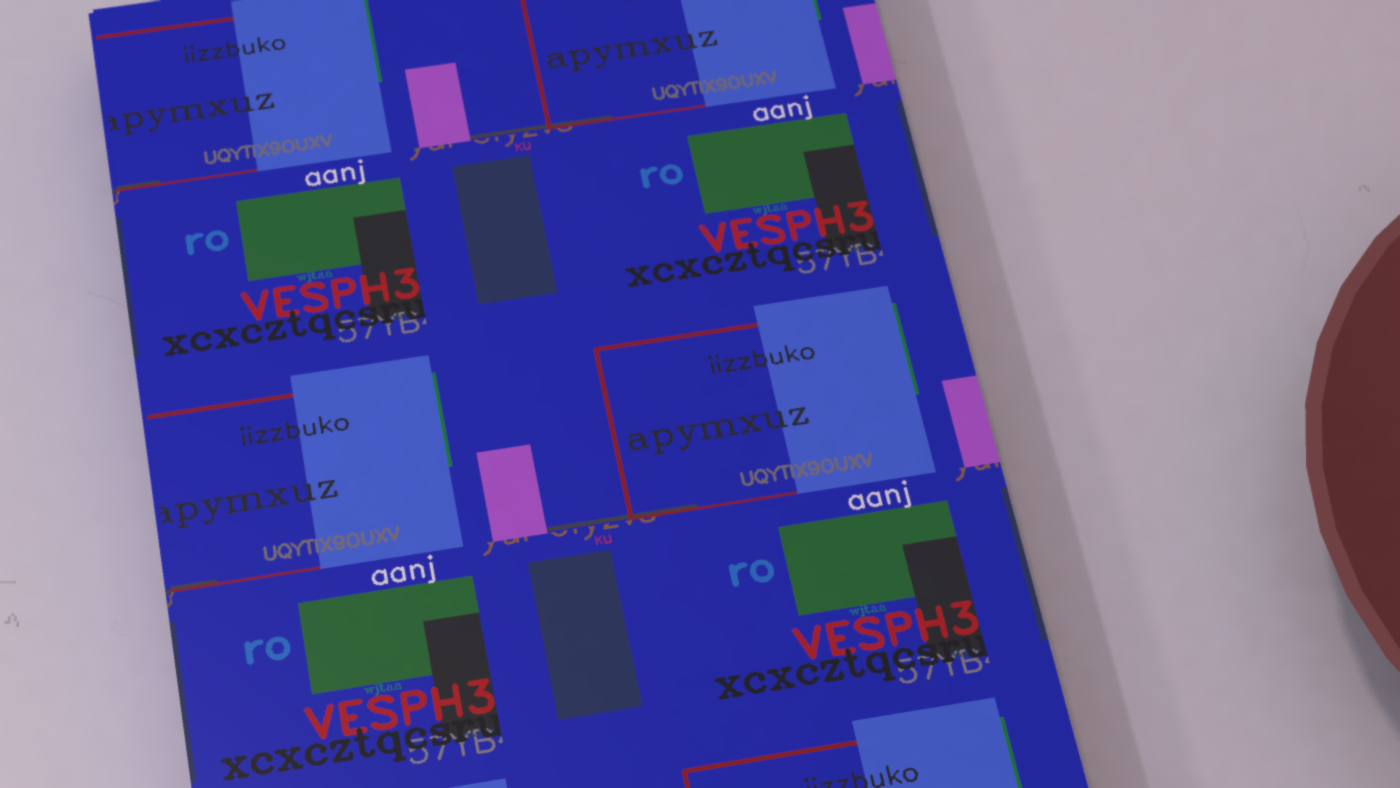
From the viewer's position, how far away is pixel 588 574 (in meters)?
0.639

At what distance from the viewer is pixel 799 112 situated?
0.691m

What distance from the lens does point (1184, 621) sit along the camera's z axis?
2.152 feet

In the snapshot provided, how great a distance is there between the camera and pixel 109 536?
659 millimetres

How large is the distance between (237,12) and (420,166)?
0.169ft

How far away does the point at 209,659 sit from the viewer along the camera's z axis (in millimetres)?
628

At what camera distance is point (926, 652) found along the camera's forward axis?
0.633 metres

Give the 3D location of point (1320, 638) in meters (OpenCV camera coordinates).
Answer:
(0.113, 0.045, 0.655)

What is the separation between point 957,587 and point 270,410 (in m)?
0.129

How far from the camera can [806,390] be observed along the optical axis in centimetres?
65.9

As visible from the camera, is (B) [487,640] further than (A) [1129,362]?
No

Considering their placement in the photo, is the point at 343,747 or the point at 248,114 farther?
the point at 248,114

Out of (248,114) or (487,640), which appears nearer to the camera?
(487,640)

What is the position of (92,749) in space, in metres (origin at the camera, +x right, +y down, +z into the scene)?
(-0.108, 0.063, 0.637)

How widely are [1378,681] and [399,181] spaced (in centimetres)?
20.4

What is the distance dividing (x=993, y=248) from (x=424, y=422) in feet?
0.394

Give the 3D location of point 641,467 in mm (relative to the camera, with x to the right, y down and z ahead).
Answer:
(-11, 13, 650)

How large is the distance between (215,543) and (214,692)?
0.097 ft

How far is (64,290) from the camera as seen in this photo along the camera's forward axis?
0.686 m

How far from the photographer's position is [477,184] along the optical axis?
68.1cm

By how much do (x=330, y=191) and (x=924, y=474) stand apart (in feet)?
0.413
